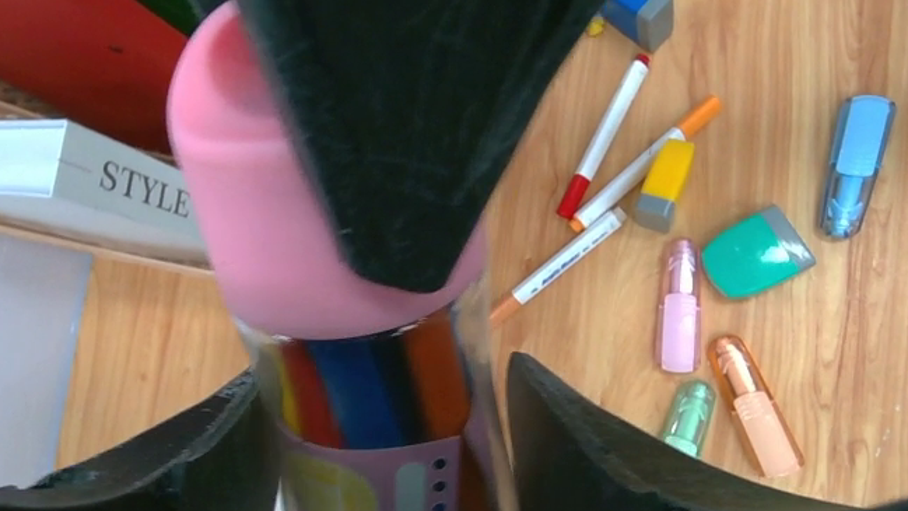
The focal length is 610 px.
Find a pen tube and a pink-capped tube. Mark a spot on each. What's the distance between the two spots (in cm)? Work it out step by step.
Pen tube: pixel (697, 118), depth ≈ 39.1 cm
Pink-capped tube: pixel (676, 352), depth ≈ 37.5 cm
Difference across the image ≈ 15.2 cm
Depth difference = 39.1 − 37.5 = 1.6 cm
Total distance = √(difference across the image² + depth difference²) = √(15.2² + 1.6²) = 15.3 cm
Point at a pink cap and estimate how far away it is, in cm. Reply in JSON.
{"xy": [297, 296], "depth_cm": 7.7}
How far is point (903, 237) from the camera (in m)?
0.348
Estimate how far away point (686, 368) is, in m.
0.372
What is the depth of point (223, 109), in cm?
7.2
